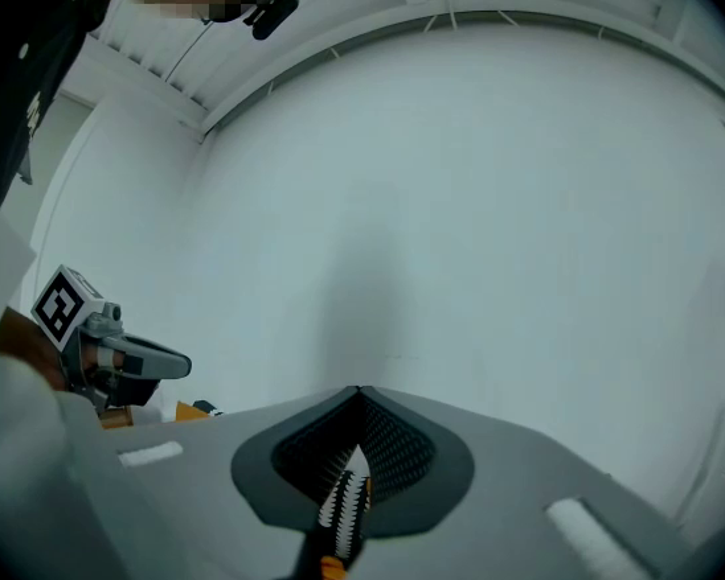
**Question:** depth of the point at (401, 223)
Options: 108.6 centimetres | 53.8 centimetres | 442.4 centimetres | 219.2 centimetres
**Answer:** 53.8 centimetres

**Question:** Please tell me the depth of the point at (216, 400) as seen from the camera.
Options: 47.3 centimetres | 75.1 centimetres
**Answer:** 75.1 centimetres

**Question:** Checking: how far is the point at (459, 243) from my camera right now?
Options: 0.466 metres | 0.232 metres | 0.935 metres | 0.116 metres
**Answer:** 0.466 metres

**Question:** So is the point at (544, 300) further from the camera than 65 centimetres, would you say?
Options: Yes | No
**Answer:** No

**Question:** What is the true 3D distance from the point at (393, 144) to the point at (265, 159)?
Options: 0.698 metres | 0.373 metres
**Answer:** 0.698 metres

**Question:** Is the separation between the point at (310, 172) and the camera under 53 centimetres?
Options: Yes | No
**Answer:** No

